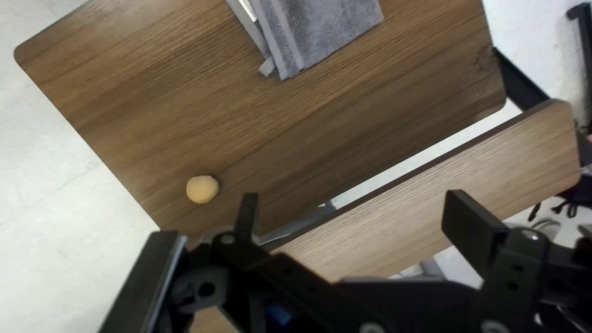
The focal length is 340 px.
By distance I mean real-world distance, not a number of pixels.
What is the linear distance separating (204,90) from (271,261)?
17.96 inches

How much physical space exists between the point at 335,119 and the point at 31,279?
1.511m

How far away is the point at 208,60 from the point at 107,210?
1.056 m

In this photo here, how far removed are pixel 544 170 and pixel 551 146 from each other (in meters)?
0.037

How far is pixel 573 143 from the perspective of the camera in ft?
1.529

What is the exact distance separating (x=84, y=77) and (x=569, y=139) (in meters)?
0.678

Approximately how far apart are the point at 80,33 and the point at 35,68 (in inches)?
3.27

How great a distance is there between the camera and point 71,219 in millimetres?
1297

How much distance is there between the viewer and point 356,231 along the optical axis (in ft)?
1.588

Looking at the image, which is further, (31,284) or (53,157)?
(31,284)

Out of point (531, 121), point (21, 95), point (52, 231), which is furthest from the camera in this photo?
point (52, 231)

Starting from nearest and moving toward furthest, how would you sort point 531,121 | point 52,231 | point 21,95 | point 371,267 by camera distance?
point 531,121, point 371,267, point 21,95, point 52,231

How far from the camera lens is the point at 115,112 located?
50.6 cm

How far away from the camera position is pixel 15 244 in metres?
1.309

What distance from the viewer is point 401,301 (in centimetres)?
8.8

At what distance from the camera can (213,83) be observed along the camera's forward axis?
505mm

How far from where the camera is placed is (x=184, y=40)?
0.478m

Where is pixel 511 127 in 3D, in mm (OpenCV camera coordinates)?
(281, -53, 445)

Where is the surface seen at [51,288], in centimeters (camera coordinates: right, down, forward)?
(-101.9, 50.5, 141.3)

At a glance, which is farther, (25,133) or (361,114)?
(25,133)

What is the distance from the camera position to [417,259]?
1.703ft

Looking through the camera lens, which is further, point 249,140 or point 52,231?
point 52,231

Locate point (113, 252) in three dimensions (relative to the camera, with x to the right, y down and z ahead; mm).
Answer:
(-745, 345, 1378)
